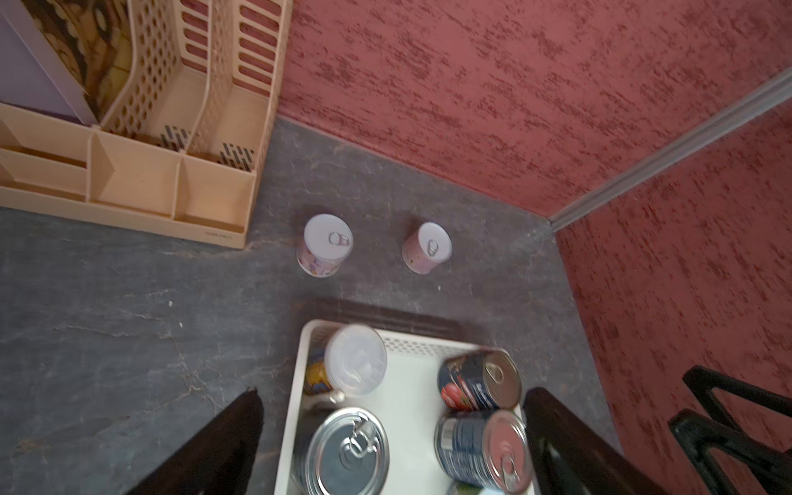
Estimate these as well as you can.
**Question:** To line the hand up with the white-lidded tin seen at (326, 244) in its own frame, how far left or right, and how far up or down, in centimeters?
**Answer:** Left: 9.9 centimeters, down: 9.9 centimeters.

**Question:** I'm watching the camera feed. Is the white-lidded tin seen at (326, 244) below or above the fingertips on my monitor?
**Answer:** Above.

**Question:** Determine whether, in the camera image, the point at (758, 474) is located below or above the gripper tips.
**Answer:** Below.

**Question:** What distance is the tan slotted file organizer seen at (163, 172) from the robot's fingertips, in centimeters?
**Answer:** 41.7 centimeters.

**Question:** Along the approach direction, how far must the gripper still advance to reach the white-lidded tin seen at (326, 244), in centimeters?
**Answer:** 31.0 centimeters.

